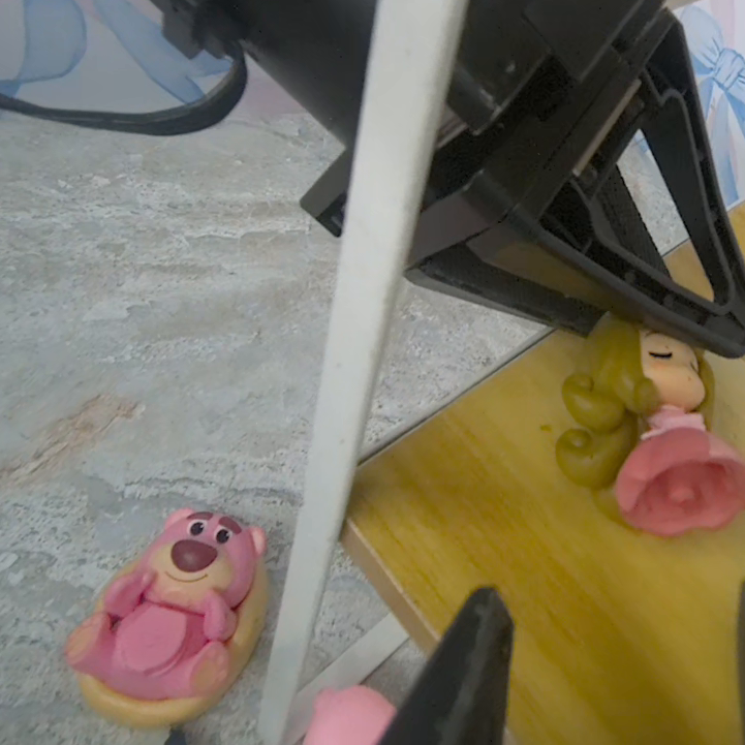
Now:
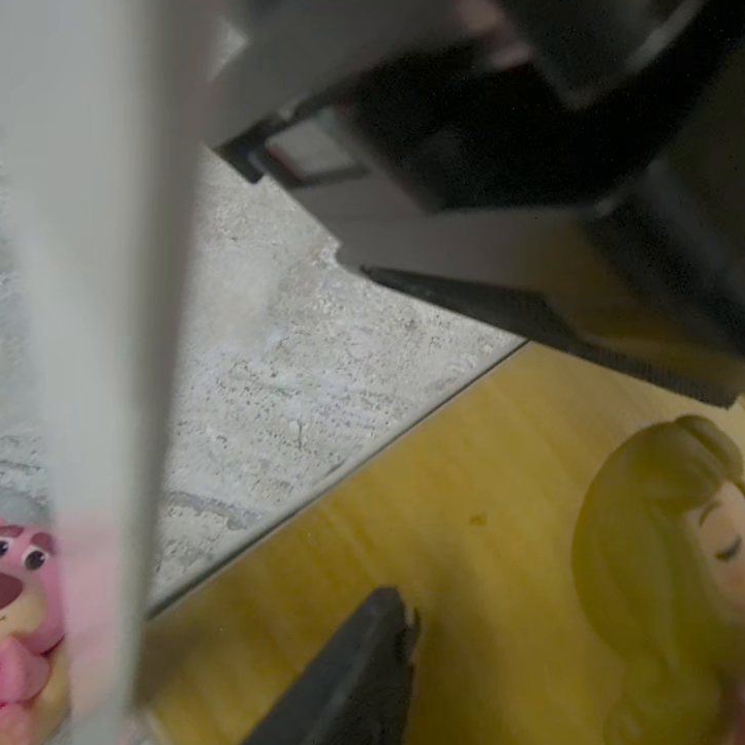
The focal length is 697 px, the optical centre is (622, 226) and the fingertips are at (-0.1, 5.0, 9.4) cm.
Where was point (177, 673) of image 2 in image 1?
[364, 502]
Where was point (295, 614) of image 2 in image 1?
[432, 476]
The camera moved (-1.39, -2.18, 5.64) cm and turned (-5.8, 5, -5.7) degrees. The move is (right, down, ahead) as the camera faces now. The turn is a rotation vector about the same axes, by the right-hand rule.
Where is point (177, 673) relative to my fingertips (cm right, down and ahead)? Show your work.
Match in image 1: (364, 502)
Lens distortion: small
With the camera's turn undone = (364, 502) rotated by (5.8, -5, 5.7) degrees = (279, 402)
Shift in y = 402 - 673 = -271 px
Pixels from centre = 402 - 226 = 176 px
Depth = (focal length * move down - pixels from centre * move ahead) / shift = (697 * (-2.18) - 176 * 5.64) / (-271) = (-1519.46 - 992.64) / (-271) = -2512.1 / (-271) = 9.3 cm
Right of the camera ~ -5.9 cm
Down from the camera ~ 5.6 cm
From the fingertips = (right, down, depth) - fingertips = (-5.9, 5.6, 9.3) - (-0.1, 5.0, 9.4) = (-5.8, 0.6, -0.1) cm
Between the fingers? no
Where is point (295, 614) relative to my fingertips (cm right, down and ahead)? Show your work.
Match in image 1: (432, 476)
Lens distortion: small
With the camera's turn undone = (432, 476) rotated by (5.8, -5, 5.7) degrees = (351, 382)
Shift in y = 382 - 614 = -232 px
Pixels from centre = 382 - 226 = 156 px
Depth = (focal length * move down - pixels from centre * move ahead) / shift = (697 * (-2.18) - 156 * 5.64) / (-232) = (-1519.46 - 879.84) / (-232) = -2399.3 / (-232) = 10.3 cm
Right of the camera ~ -4.8 cm
Down from the camera ~ 5.4 cm
From the fingertips = (right, down, depth) - fingertips = (-4.8, 5.4, 10.3) - (-0.1, 5.0, 9.4) = (-4.7, 0.4, 0.9) cm
Between the fingers? maybe
